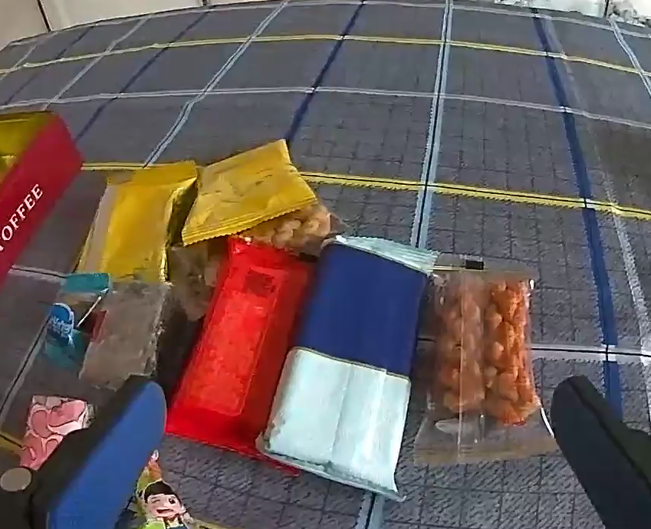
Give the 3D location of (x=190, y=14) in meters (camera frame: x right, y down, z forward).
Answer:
(-0.188, -0.333, 0.553)

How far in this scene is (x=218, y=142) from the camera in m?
0.34

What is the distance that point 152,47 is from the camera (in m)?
0.49

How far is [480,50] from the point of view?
403 millimetres

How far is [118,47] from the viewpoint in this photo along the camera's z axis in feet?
1.68

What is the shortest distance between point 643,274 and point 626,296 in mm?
22

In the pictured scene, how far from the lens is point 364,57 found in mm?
407

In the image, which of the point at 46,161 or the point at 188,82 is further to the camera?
the point at 188,82

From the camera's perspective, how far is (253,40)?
0.46 metres

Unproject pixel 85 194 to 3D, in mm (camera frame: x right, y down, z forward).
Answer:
(-185, -51, 325)

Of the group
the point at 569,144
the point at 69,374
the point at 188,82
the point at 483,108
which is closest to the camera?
the point at 69,374

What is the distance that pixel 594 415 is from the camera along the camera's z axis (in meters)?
0.08

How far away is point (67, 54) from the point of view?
0.53 m

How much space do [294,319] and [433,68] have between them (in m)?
0.28

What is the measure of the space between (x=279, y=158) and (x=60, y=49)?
520 millimetres

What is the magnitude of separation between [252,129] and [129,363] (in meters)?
0.21

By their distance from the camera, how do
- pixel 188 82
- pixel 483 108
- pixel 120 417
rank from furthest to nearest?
pixel 188 82 > pixel 483 108 > pixel 120 417

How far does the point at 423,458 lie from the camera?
18.6 cm

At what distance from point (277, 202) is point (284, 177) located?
2.0cm

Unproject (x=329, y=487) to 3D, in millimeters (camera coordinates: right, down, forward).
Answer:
(0, 93, 182)

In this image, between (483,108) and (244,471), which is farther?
(483,108)

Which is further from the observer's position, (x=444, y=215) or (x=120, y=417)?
(x=444, y=215)

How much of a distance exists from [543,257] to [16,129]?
430mm
